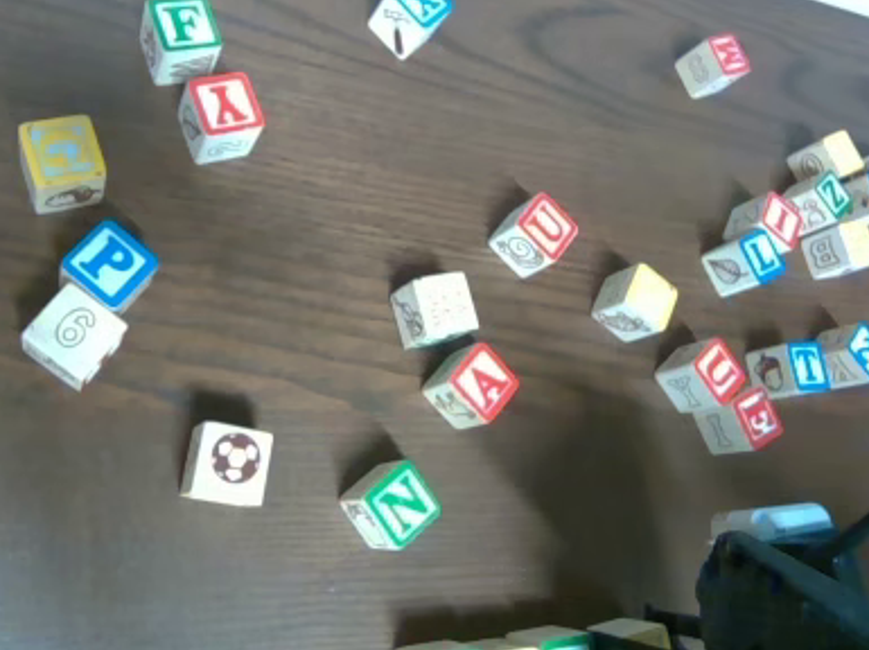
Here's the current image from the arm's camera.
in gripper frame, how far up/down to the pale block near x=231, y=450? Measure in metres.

down 0.111m

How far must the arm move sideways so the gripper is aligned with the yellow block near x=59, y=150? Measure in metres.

left 0.119m

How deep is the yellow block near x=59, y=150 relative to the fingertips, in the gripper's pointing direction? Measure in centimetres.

24.0cm

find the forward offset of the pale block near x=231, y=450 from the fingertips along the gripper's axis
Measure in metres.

0.178m

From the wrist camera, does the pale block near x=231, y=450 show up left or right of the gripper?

left

